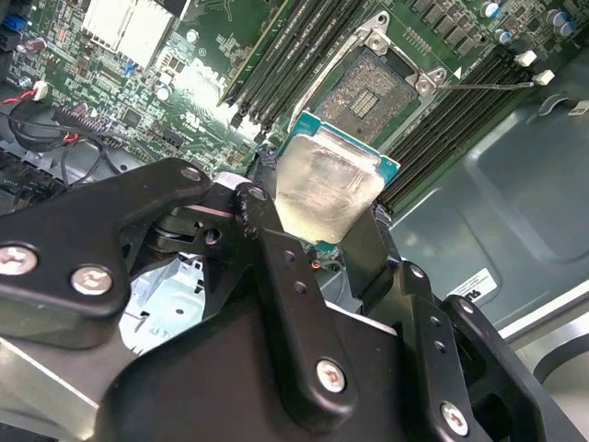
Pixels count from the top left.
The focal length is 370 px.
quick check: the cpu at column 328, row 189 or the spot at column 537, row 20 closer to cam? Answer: cpu at column 328, row 189
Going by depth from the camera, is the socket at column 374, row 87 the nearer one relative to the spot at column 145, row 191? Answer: No
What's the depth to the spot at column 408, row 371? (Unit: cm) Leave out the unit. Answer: 7.9
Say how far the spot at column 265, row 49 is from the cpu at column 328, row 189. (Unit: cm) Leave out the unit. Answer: 14.4
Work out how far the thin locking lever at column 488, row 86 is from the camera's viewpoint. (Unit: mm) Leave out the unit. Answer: 246
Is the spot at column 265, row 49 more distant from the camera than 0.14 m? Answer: Yes
